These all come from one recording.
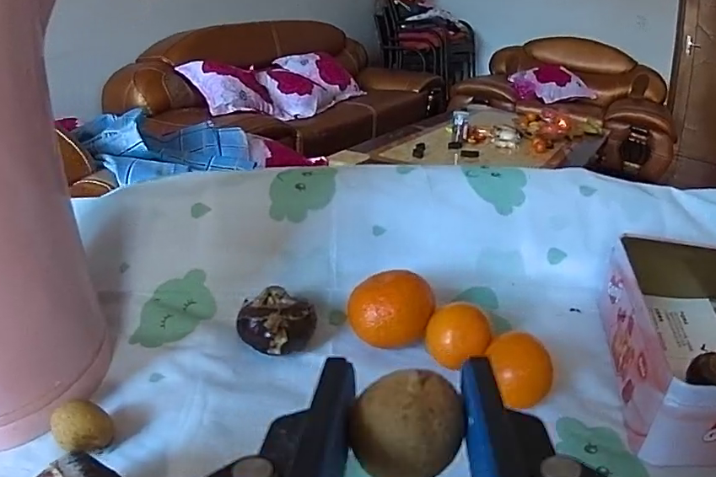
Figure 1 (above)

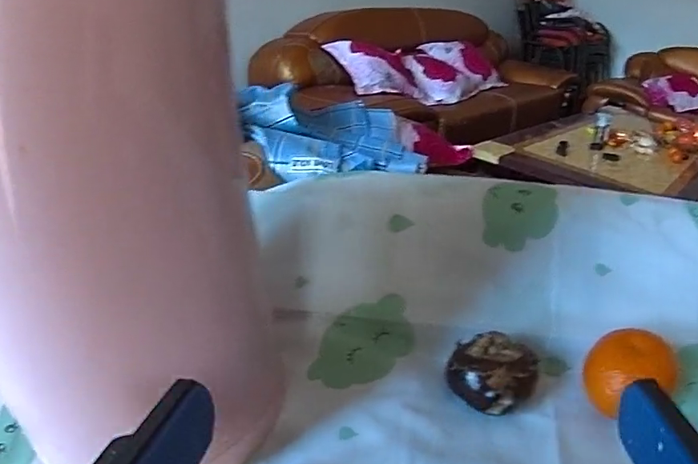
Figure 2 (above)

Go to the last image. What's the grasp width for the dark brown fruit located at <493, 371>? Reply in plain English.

The width across the dark brown fruit located at <493, 371> works out to 4.2 cm.

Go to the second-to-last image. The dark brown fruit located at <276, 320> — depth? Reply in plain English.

The dark brown fruit located at <276, 320> appears at a camera distance of 25.8 cm.

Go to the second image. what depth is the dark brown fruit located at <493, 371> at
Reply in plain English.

The camera depth at the dark brown fruit located at <493, 371> is 20.8 cm.

